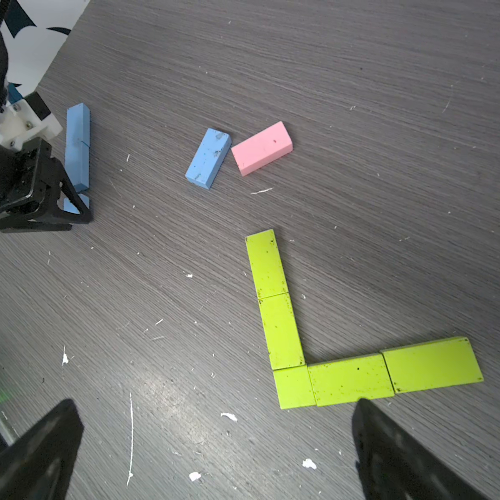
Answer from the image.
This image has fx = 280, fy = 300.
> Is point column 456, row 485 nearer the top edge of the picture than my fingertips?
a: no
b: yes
a
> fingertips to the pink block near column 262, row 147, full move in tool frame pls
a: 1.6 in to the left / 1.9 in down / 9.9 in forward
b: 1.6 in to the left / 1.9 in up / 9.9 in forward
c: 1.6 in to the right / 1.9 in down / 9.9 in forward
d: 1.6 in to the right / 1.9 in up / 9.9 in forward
d
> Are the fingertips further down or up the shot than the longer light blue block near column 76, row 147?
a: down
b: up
a
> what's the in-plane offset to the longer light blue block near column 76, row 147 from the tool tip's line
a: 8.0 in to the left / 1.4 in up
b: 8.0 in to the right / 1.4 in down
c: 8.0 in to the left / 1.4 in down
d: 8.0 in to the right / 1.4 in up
a
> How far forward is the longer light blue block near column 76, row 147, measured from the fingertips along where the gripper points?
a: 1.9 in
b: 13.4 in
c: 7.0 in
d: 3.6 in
b
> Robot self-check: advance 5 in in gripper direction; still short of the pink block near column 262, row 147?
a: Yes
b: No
a
